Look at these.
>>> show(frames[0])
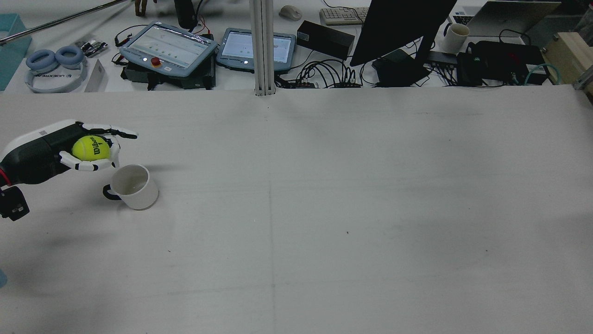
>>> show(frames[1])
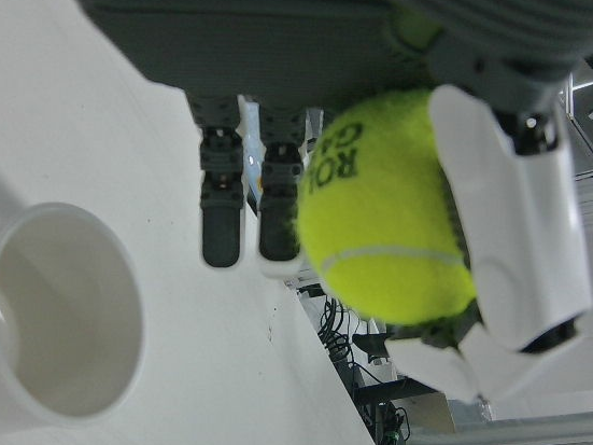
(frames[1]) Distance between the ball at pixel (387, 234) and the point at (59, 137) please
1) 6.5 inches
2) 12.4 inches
2

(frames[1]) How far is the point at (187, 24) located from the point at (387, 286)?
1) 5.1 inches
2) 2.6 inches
2

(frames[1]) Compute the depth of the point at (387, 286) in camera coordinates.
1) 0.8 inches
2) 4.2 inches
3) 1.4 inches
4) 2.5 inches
2

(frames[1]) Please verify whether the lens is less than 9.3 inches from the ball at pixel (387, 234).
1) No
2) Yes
2

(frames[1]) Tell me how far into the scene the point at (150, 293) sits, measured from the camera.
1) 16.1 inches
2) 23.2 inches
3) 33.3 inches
1

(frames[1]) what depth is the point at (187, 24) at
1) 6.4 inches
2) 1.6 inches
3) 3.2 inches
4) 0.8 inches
3

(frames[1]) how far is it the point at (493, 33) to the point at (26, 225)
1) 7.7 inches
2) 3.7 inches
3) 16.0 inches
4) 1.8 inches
1

